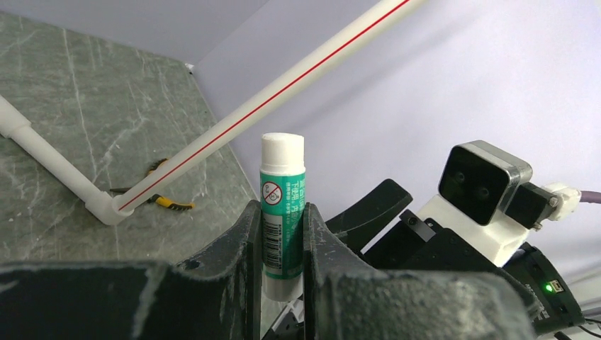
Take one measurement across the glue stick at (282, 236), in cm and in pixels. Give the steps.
Physical size ≈ 7.1 cm
Opposite edges: (282, 133), (282, 301)
Size in pixels = 301 - 133 = 168 px
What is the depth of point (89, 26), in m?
0.60
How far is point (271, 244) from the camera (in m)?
0.13
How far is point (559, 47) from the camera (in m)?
0.64
